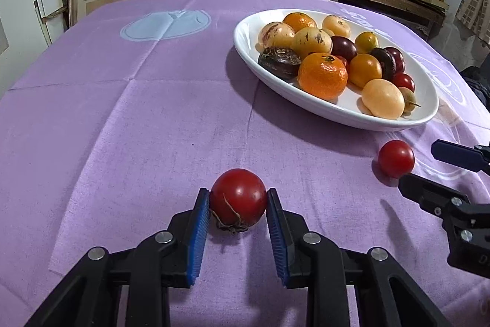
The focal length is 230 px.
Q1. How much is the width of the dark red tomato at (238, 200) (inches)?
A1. 1.2

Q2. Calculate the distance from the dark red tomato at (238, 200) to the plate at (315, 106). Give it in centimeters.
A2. 9.4

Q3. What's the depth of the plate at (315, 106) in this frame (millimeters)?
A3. 159

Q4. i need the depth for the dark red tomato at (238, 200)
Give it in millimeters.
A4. 106

